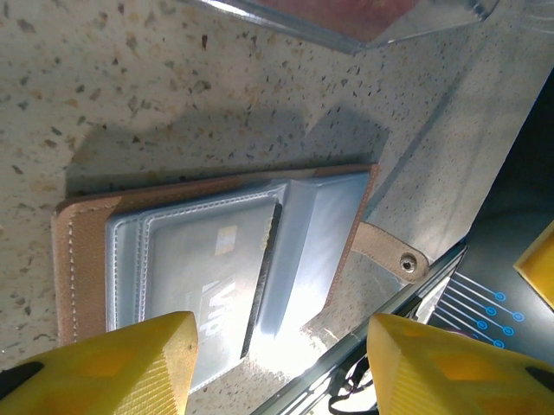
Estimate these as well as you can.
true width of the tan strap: 0.020 meters
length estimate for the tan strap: 0.046 meters
